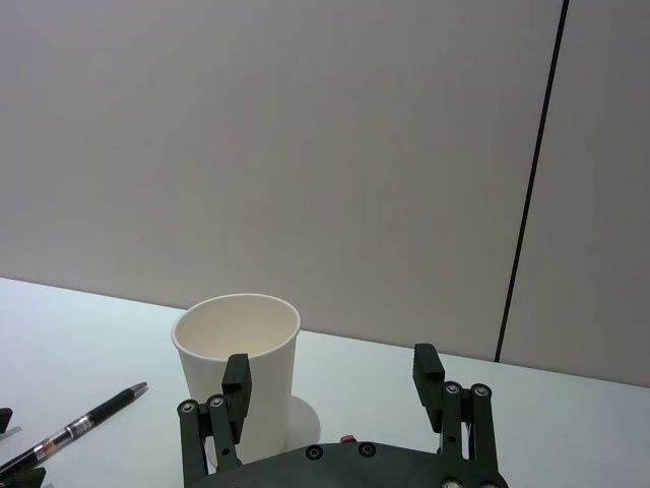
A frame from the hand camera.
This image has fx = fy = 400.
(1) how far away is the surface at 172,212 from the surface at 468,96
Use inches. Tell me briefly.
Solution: As the crow flies, the surface at 468,96 to the surface at 172,212 is 13.3 in.
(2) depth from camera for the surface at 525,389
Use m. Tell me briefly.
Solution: The z-distance from the camera to the surface at 525,389 is 0.382 m.
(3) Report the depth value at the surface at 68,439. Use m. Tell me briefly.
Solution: Looking through the camera, the surface at 68,439 is about 0.320 m away.
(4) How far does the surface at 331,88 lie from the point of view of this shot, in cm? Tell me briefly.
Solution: The surface at 331,88 appears at a camera distance of 36.6 cm.
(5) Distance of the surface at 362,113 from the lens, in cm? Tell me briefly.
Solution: The depth of the surface at 362,113 is 36.7 cm.
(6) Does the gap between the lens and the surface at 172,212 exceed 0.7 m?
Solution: nope
